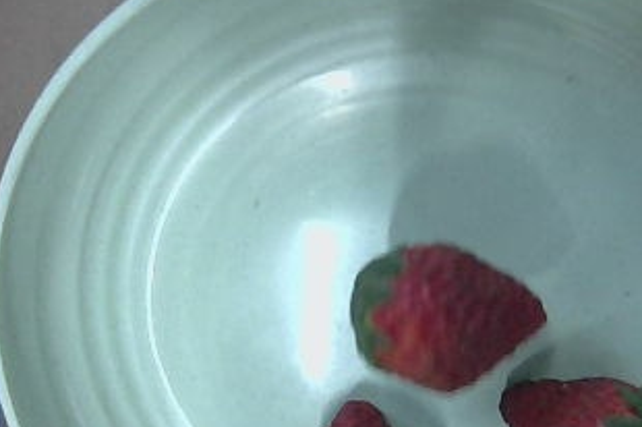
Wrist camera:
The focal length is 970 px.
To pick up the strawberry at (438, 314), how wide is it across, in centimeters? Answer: approximately 3.6 centimeters
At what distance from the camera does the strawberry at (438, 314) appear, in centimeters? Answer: approximately 19.9 centimeters
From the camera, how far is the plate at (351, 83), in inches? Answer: approximately 8.0 inches
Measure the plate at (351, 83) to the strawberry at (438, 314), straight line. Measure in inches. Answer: approximately 2.0 inches
